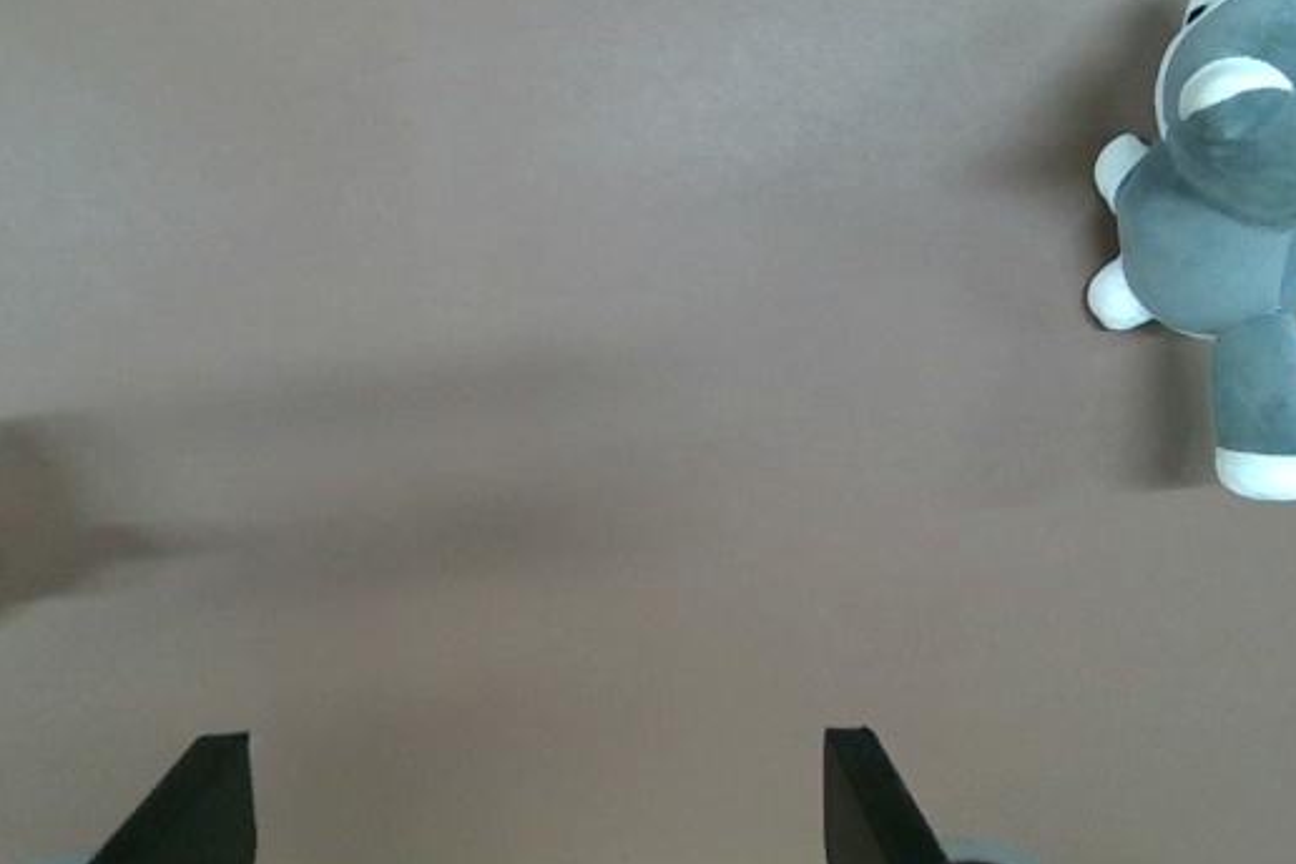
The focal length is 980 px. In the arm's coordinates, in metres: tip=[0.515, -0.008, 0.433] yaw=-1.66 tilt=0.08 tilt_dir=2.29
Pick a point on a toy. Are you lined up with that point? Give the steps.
Toy: pixel (1282, 71)
Spot straight below the gripper: (616, 366)
Error right in the picture ≈ 0.291 m
Error up in the picture ≈ 0.147 m
Picture right, in the arm's axes = (cos(yaw), sin(yaw)) = (cos(-1.66), sin(-1.66)) = (-0.089, -0.996)
Picture up, in the arm's axes = (-sin(yaw), cos(yaw)) = (0.996, -0.089)
Move = error right × picture right + error up × picture up = 0.291 × (-0.089, -0.996) + 0.147 × (0.996, -0.089) = (0.121, -0.303) m
Goal = tip + move = (0.515, -0.008) + (0.121, -0.303) = (0.636, -0.311) m
Length of the move = √(0.121² + (-0.303)²) = 0.326 m
Lined up (within 0.02 m)? 0.326 ≥ 0.02, so no
